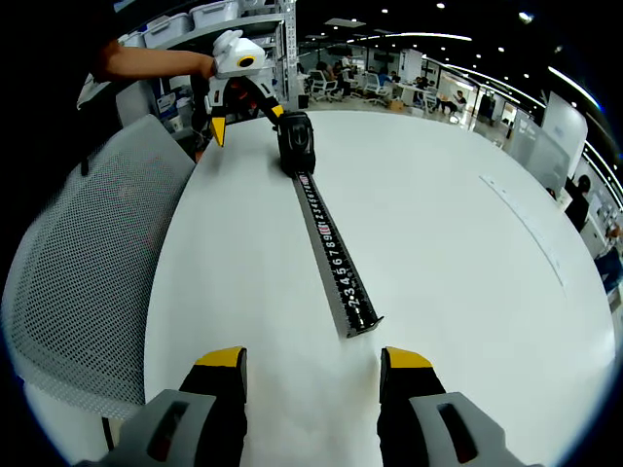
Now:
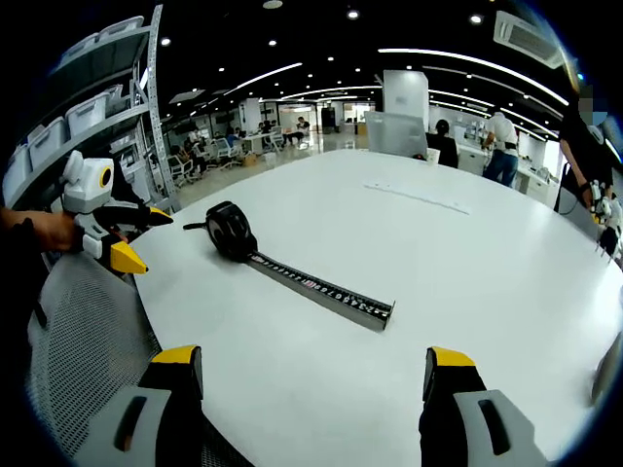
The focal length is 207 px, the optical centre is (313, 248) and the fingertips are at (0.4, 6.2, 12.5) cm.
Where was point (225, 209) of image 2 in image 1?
[294, 119]
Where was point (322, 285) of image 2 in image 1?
[334, 239]
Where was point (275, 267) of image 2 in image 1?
[312, 195]
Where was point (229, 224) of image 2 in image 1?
[289, 133]
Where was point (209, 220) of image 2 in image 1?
[277, 124]
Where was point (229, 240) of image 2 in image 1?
[285, 150]
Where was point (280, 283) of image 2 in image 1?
[302, 213]
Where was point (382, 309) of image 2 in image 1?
[365, 315]
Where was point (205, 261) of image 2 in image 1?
[264, 161]
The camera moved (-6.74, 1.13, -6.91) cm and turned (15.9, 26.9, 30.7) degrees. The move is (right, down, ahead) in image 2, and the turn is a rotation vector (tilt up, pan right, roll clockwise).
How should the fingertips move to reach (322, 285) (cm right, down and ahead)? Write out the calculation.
Match in image 1: (334, 239)
Lens distortion: small
Without the rotation = (334, 239) rotated by (-15.9, -26.9, -30.7) degrees = (245, 314)
Shift in x = 245 - 322 = -77 px
Pixels from centre = 245 - 313 = -68 px
Depth = (focal length × move right - pixels from centre × move ahead) / shift = (207 × (-6.74) - (-68) × (-6.91)) / (-77) = (-1395.18 - 469.88) / (-77) = -1865.06 / (-77) = 24.2 cm
Right of the camera = (x - centre x) × depth / focal length = (322 - 313) × 24.2 / 207 = 1.1 cm
Down from the camera = (y - centre y) × depth / focal length = (285 - 248) × 24.2 / 207 = 4.3 cm
From the fingertips = (right, down, depth) - fingertips = (1.1, 4.3, 24.2) - (0.4, 6.2, 12.5) = (0.7, -1.9, 11.7) cm
Between the fingers? no
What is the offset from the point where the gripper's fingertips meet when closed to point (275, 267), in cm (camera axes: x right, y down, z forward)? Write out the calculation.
Match in image 1: (312, 195)
Lens distortion: small
Without the rotation = (312, 195) rotated by (-15.9, -26.9, -30.7) degrees = (197, 286)
Shift in x = 197 - 275 = -78 px
Pixels from centre = 197 - 313 = -116 px
Depth = (focal length × move right - pixels from centre × move ahead) / shift = (207 × (-6.74) - (-116) × (-6.91)) / (-78) = (-1395.18 - 801.56) / (-78) = -2196.74 / (-78) = 28.2 cm
Right of the camera = (x - centre x) × depth / focal length = (275 - 313) × 28.2 / 207 = -5.2 cm
Down from the camera = (y - centre y) × depth / focal length = (267 - 248) × 28.2 / 207 = 2.6 cm
From the fingertips = (right, down, depth) - fingertips = (-5.2, 2.6, 28.2) - (0.4, 6.2, 12.5) = (-5.6, -3.6, 15.7) cm
Between the fingers? no
